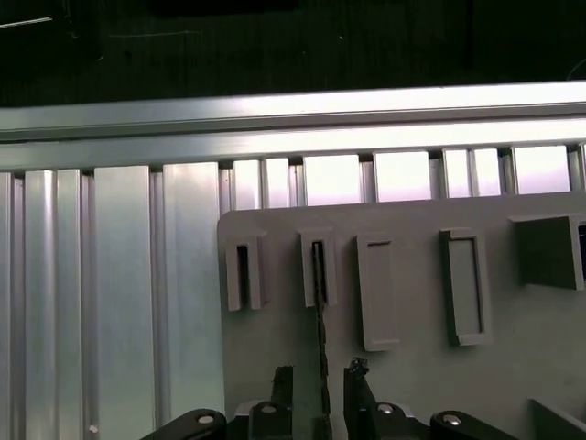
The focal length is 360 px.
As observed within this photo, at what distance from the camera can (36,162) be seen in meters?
0.203

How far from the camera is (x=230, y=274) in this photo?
174 mm

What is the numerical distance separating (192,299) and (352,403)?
0.343 ft

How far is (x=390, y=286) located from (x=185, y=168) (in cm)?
12.9

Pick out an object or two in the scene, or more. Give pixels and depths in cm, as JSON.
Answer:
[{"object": "grey holder plate", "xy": [411, 386], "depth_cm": 19.1}]

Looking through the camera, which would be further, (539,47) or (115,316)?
(539,47)

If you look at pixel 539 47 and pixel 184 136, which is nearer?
pixel 184 136

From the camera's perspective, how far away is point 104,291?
0.658 feet

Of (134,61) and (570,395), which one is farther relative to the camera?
(134,61)

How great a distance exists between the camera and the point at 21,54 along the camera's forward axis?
101.3 centimetres

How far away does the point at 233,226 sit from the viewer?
0.196 meters

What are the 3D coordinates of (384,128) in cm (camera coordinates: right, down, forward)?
(5.2, -5.4, 20.5)

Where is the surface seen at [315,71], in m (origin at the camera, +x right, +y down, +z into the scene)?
(0.066, -0.430, 1.012)

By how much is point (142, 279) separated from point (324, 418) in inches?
4.79

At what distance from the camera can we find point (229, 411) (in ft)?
0.631

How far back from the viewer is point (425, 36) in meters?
1.024

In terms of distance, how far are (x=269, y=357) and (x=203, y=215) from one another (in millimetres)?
85

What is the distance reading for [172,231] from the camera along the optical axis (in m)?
0.202
